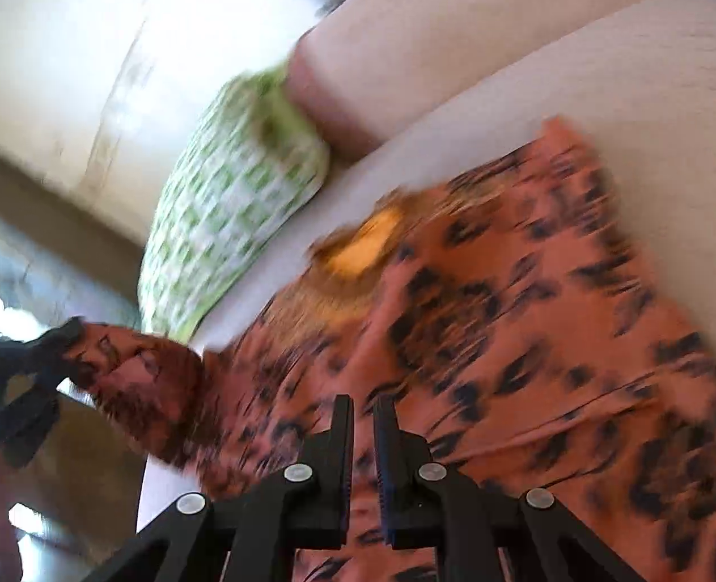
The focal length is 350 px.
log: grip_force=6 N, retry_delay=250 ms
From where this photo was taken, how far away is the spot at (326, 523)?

Approximately 58 millimeters.

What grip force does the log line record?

The log line records a grip force of 6 N.

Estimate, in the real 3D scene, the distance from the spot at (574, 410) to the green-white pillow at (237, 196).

Approximately 486 millimeters.

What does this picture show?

A robot or hand-held gripper is over an orange garment with a dark flower print, spread on a pale surface with a green and white checked pillow behind it.

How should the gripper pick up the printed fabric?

Pinch a raised fold or an edge gently and lift slowly so the cloth doesn't snag or stretch.

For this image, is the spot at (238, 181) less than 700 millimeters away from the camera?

Yes.

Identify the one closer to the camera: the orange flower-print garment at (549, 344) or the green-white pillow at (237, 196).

The orange flower-print garment.

